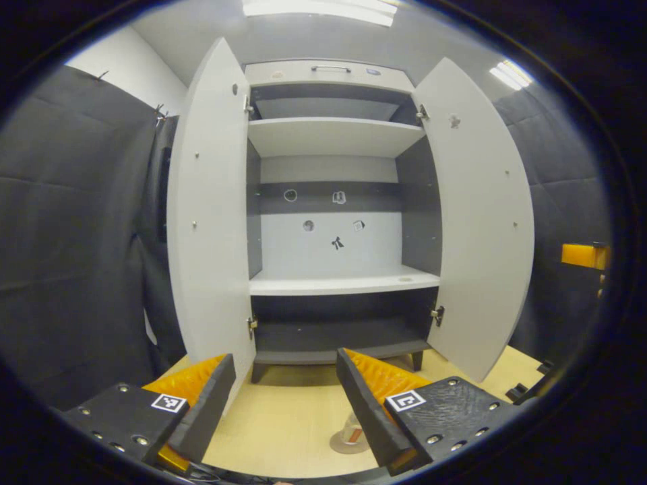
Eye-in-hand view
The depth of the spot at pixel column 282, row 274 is 64.1 centimeters.
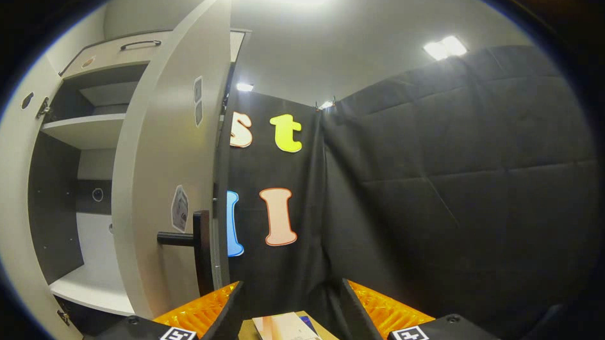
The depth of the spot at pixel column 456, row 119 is 60.9 centimeters.
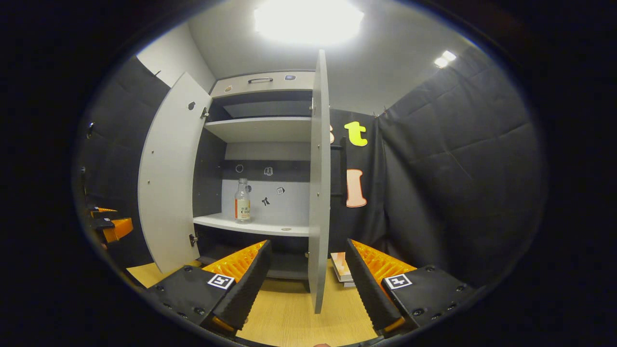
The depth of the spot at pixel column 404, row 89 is 98.9 centimeters.
